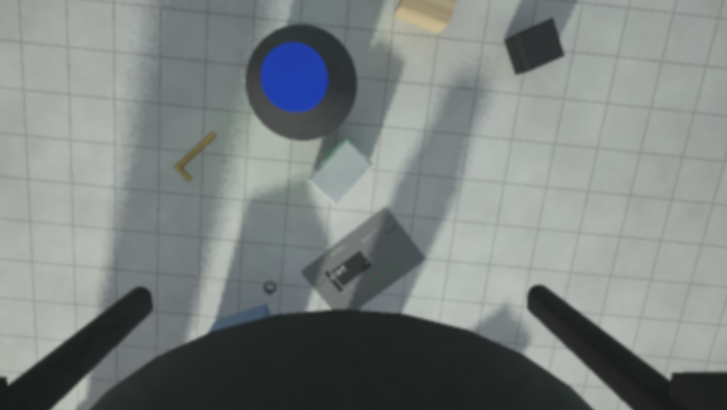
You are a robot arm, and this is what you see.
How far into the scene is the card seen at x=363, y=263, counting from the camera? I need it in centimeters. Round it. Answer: 38
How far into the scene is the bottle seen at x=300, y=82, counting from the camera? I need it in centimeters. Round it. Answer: 22
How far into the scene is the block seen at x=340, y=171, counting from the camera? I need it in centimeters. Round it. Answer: 33
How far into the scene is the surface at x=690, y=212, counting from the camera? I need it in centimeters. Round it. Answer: 39
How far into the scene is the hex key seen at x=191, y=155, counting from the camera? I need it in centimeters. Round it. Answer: 36
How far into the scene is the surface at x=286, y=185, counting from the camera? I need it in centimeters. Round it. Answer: 37
